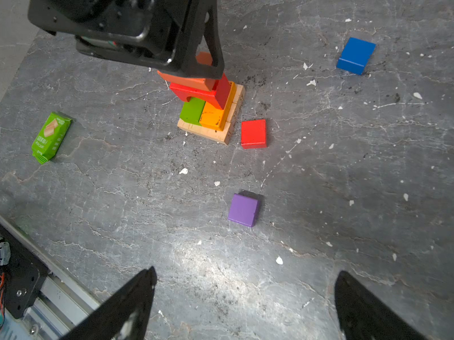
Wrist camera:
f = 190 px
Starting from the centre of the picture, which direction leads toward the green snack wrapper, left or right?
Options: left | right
left
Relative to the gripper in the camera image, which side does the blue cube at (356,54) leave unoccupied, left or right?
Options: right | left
left
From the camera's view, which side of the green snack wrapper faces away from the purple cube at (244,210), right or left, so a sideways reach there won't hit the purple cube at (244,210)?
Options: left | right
left
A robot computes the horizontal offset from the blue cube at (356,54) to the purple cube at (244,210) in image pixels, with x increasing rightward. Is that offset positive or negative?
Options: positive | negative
negative
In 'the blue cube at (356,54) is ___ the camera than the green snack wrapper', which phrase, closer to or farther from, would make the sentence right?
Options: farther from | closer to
closer to
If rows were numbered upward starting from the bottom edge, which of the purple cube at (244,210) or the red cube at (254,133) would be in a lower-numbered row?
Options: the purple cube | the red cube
the purple cube
